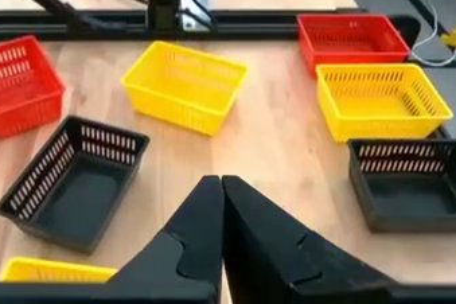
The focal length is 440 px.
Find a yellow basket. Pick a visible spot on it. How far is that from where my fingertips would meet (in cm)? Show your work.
Where the fingertips would meet: at (220, 192), depth ≈ 10.9 cm
Yellow basket: at (182, 82), depth ≈ 66.5 cm
Forward = object depth − fingertip depth = 66.5 − 10.9 = 55.6 cm
Right of the fingertips ≈ -0.4 cm
Down from the fingertips ≈ -7.2 cm
Straight-line distance = √(forward² + right² + down²) = √(55.6² + (-0.4)² + (-7.2)²) = 56.1 cm
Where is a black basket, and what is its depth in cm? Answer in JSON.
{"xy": [59, 202], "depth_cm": 50.4}
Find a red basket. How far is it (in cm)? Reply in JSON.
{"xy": [15, 84], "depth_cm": 65.5}
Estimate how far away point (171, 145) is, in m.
0.572
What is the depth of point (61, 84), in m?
0.571
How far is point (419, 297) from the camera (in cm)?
3.5
